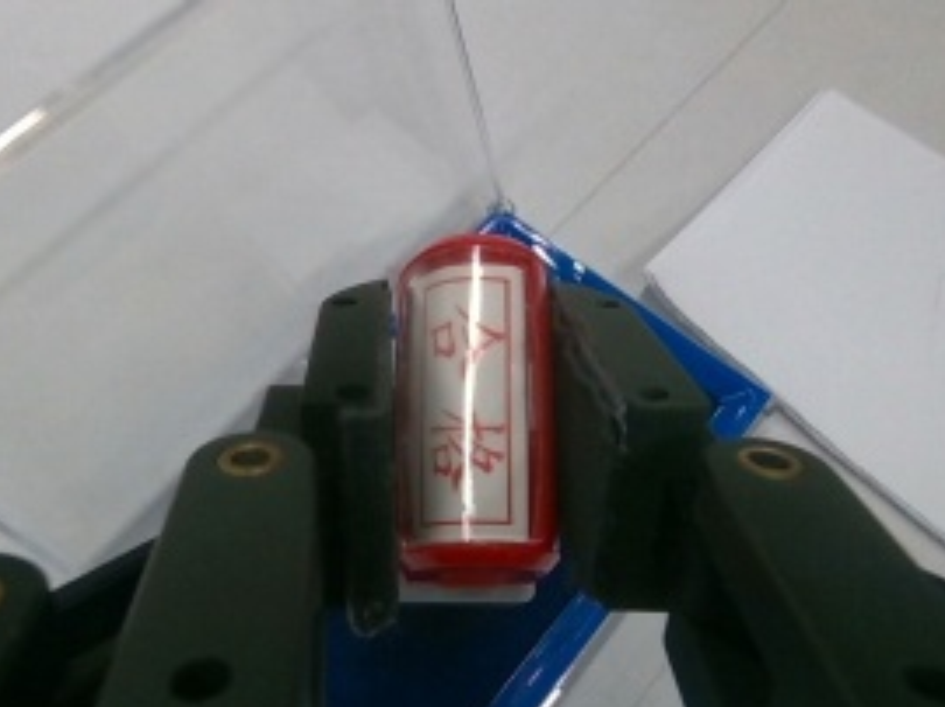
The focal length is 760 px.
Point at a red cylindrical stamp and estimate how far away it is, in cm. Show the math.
Location: (474, 439)
Endpoints: (468, 235), (479, 585)
Apparent span = √((479 − 468)² + (585 − 235)²) = 350 px
True span ≈ 4.9 cm
Distance = focal length × true span / apparent span = 760 × 4.9 / 350 = 10.6 cm
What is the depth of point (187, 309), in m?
0.204
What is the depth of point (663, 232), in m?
0.213
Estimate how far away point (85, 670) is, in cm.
6.8
